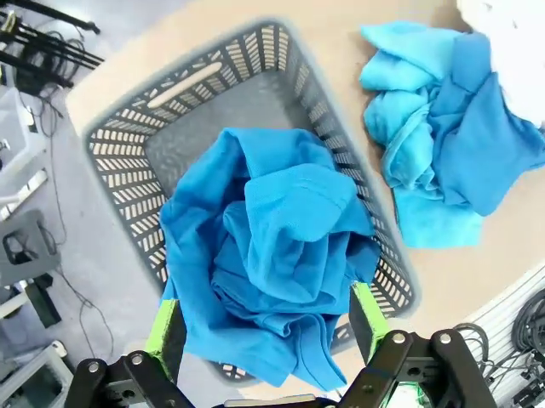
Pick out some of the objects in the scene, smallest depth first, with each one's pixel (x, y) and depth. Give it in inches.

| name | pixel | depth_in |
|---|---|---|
| blue cloth | [266, 241] | 8.6 |
| blue cloth | [481, 148] | 10.2 |
| blue cloth | [411, 61] | 11.3 |
| gray plastic basket | [261, 74] | 13.5 |

